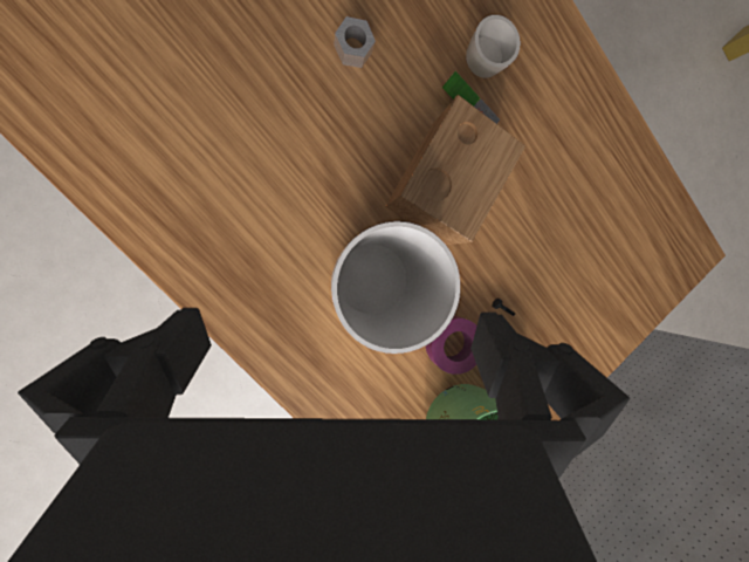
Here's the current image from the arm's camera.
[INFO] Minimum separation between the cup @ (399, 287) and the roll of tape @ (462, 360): 1.7 inches
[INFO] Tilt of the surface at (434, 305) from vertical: 3 degrees
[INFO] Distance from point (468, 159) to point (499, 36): 6.2 inches
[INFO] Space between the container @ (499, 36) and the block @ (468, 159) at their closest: 2.6 inches
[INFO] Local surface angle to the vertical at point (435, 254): 2 degrees
